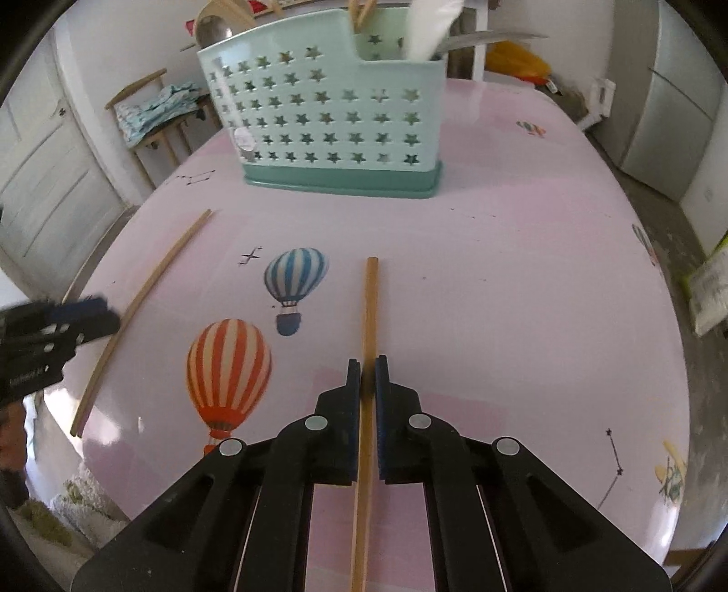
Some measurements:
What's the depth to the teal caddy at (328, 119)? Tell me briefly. It's about 16.1 cm away.
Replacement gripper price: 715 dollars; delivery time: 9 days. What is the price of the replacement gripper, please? 715 dollars
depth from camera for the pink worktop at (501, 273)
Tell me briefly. Around 16.2 cm.
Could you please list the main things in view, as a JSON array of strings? ["black gripper", "wooden sticks", "pale green basket", "utensils", "pink printed surface", "wooden chair", "patterned cloth", "white door", "dark gripper-like device at the left", "grey cabinet or appliance"]
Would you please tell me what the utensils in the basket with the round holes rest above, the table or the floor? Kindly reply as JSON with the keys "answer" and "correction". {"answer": "the table", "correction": "The holes in the basket are star-shaped, not round."}
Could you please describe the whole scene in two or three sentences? A black gripper reaches over a pale pink surface printed with hot-air balloons and constellation-like marks, with a slim wooden stick between its jaws. Another stick lies to the left near a second dark gripper-like device, and a pale green basket with star-shaped holes holds utensils at the back. Beyond the surface are a wooden chair with cloth on it, a white door and a grey cabinet or appliance.
